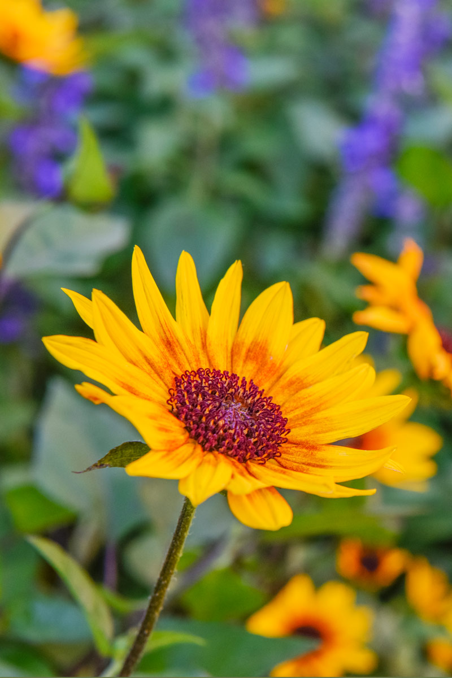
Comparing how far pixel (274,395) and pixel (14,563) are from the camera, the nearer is pixel (274,395).
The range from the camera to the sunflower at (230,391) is 253 millimetres.
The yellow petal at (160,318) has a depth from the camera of 239 millimetres.
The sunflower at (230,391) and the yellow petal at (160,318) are 29 millimetres apart.
